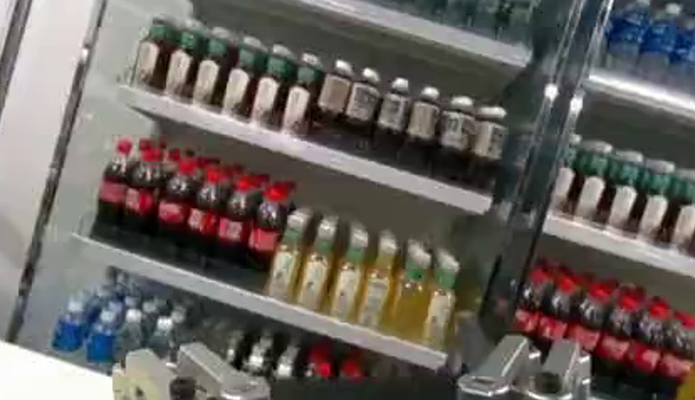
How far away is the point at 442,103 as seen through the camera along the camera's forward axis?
127.0cm

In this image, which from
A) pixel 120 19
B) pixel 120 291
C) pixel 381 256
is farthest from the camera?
pixel 120 19

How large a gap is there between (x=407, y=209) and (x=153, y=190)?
0.700 metres

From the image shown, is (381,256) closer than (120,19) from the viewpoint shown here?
Yes

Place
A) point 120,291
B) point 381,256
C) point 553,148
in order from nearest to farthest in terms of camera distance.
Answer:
point 553,148
point 381,256
point 120,291

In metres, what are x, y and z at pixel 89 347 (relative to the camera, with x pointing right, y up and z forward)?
(-0.587, -0.334, 1.238)

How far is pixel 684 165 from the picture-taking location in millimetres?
1460

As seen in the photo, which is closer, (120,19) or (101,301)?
(101,301)

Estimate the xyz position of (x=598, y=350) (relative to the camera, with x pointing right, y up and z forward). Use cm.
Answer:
(56.5, -33.8, 125.2)

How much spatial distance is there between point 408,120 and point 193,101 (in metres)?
0.494

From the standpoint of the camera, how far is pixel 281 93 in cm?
127.6

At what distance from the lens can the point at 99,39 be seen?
1160 mm

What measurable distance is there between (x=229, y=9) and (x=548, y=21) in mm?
834

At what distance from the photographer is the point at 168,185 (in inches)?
49.76

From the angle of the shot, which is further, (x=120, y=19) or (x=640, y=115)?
(x=120, y=19)

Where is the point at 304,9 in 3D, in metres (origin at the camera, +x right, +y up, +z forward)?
(-0.102, 0.451, 1.325)

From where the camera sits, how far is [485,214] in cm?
126.5

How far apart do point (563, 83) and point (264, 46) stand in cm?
65.6

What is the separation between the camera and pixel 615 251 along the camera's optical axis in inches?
48.30

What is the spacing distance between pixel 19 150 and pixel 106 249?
2.920ft

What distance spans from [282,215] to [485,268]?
465 mm

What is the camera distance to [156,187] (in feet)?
4.176

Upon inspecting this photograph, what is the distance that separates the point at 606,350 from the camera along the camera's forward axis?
1248mm
